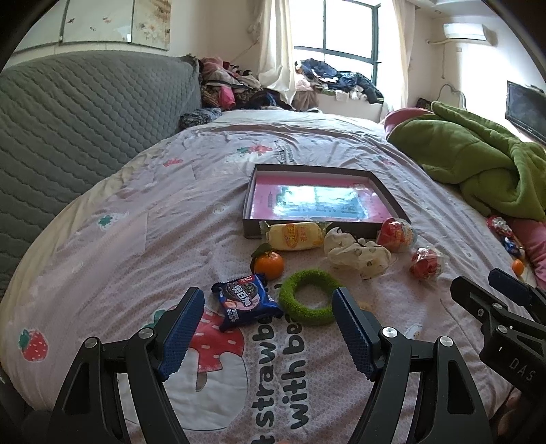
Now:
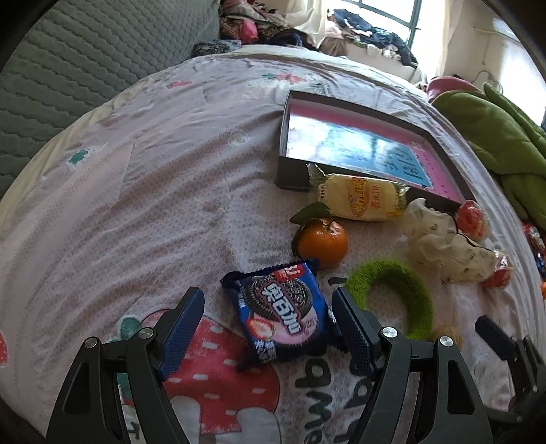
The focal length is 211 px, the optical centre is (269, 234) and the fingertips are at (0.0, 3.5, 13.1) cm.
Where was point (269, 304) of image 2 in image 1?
[235, 294]
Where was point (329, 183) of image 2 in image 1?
[271, 231]
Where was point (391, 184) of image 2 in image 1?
[315, 223]
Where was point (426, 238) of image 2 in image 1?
[331, 251]
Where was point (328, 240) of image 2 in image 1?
[269, 262]
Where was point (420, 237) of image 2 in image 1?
[329, 252]
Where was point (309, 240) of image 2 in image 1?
[258, 264]
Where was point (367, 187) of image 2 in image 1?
[296, 229]
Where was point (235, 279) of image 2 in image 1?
[218, 286]
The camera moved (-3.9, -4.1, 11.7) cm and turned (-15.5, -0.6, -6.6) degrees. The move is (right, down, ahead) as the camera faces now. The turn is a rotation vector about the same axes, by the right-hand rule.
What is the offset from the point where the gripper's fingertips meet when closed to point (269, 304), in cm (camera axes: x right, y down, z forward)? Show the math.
In image 1: (235, 294)
Lens distortion: small
Corrected for the turn = (235, 294) rotated by (15.5, 0.6, 6.6) degrees = (235, 231)
Shift in y = 231 - 304 = -73 px
Pixels from centre = 231 - 234 = -3 px
Depth = (focal length × move down - pixels from centre × move ahead) / shift = (211 × (-4.1) - (-3) × 11.7) / (-73) = (-865.1 - (-35.1)) / (-73) = -830 / (-73) = 11.4 cm
Right of the camera = (x - centre x) × depth / focal length = (269 - 269) × 11.4 / 211 = 0.0 cm
Down from the camera = (y - centre y) × depth / focal length = (304 - 234) × 11.4 / 211 = 3.8 cm
Offset = (right, down, depth) - fingertips = (0.0, 3.8, 11.4) - (0.0, 3.5, 13.1) = (0.0, 0.3, -1.7) cm
Would the fingertips close on that exact spot? yes
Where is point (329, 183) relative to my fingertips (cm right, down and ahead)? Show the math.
In image 1: (271, 231)
Lens distortion: small
Corrected for the turn = (271, 231) rotated by (15.5, 0.6, 6.6) degrees = (277, 173)
Shift in x = 277 - 329 = -52 px
Pixels from centre = 277 - 269 = 8 px
Depth = (focal length × move right - pixels from centre × move ahead) / shift = (211 × (-3.9) - 8 × 11.7) / (-52) = (-822.9 - 93.6) / (-52) = -916.5 / (-52) = 17.6 cm
Right of the camera ≈ 5.2 cm
Down from the camera ≈ -4.4 cm
Offset = (right, down, depth) - fingertips = (5.2, -4.4, 17.6) - (0.0, 3.5, 13.1) = (5.2, -7.9, 4.5) cm
Would the fingertips close on that exact spot? no
